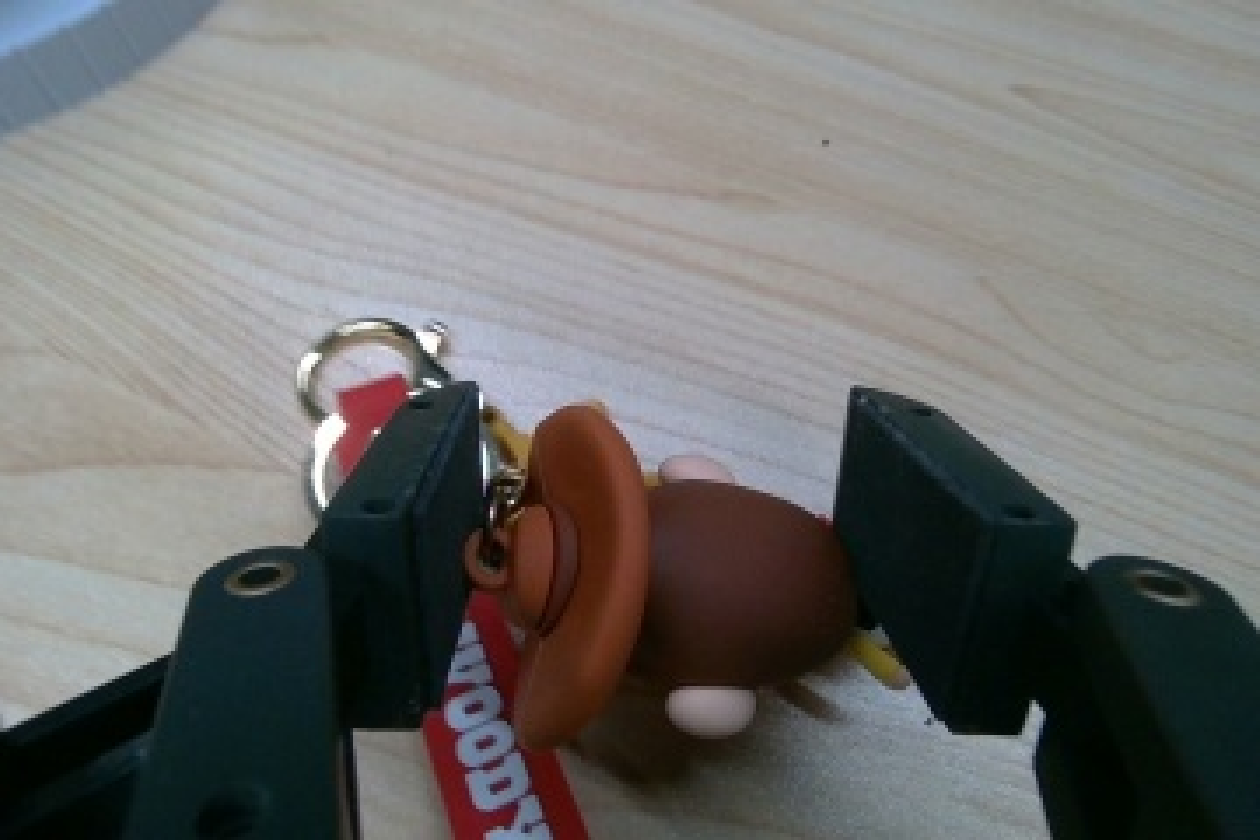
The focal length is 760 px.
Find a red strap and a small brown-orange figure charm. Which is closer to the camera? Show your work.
Red strap: at (502, 782), depth: about 10.6 cm
Small brown-orange figure charm: at (677, 586), depth: about 8.1 cm
Comparison: 8.1 < 10.6
Closer to the camera: small brown-orange figure charm
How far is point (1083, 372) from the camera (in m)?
0.14
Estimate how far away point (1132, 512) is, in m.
0.13
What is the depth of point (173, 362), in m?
0.14
